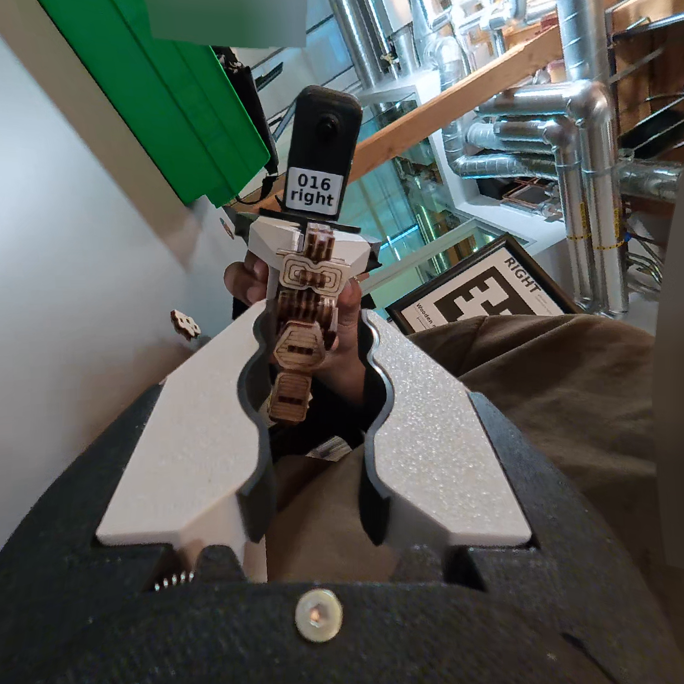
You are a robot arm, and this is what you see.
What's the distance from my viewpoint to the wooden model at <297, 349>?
Around 14.9 cm.

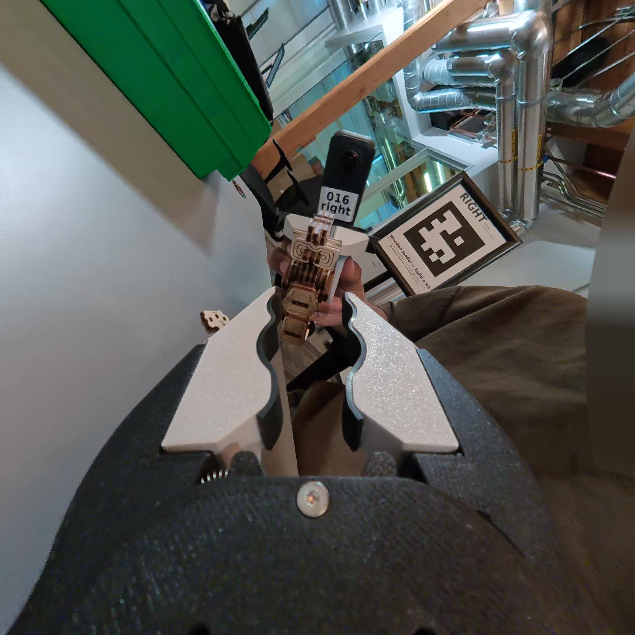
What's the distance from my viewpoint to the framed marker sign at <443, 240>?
Around 72.1 cm.

